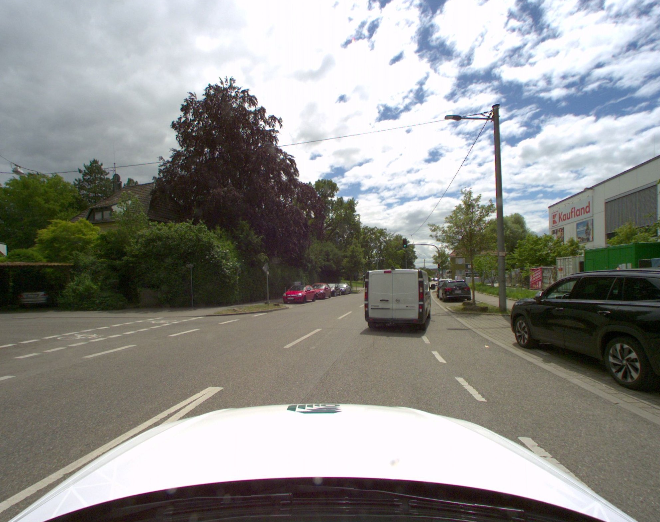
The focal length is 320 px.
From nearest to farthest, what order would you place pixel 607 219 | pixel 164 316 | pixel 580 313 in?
pixel 580 313 < pixel 164 316 < pixel 607 219

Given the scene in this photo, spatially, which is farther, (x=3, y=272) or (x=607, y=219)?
(x=607, y=219)

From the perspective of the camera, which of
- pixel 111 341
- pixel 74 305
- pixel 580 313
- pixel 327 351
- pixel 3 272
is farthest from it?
pixel 3 272

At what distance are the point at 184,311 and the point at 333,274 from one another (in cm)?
3192

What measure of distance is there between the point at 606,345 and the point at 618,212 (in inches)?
1571

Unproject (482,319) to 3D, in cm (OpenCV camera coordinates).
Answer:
(571, 223, 1252)

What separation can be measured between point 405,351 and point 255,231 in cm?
2125

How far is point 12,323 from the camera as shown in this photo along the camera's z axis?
1313cm

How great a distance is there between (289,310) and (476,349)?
12.5 meters

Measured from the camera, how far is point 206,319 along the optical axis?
1463 cm

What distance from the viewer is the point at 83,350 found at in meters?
7.89

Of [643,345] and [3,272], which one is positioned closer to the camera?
[643,345]

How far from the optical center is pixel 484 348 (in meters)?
7.45

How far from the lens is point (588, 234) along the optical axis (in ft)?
133

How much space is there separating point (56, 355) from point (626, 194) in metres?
45.4

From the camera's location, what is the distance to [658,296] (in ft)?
14.5

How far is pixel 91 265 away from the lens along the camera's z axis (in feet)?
67.6

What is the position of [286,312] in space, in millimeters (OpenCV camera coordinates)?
(-2387, 2757, 17147)

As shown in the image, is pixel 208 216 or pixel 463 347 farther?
pixel 208 216

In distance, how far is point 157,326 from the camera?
12.4m

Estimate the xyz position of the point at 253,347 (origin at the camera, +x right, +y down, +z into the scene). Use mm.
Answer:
(-1843, 2042, 7469)

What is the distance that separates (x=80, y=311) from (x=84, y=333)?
875 cm

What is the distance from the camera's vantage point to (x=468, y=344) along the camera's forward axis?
796cm
